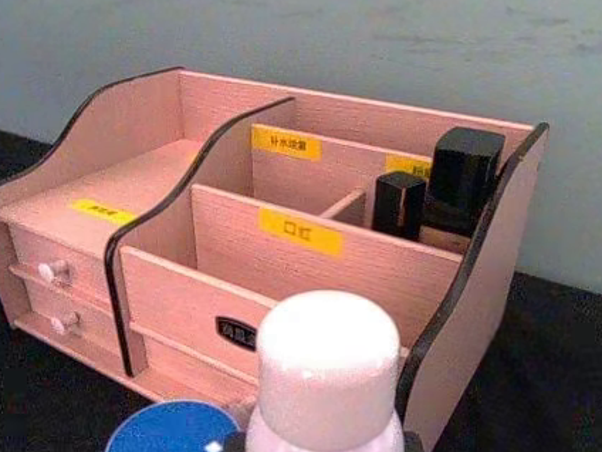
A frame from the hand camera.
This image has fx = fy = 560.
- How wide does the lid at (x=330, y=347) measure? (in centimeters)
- 3.0 centimeters
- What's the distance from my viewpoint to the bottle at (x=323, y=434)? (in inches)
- 4.9 inches
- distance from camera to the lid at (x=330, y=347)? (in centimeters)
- 12.0 centimeters
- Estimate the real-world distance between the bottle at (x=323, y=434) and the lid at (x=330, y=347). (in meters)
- 0.020 meters
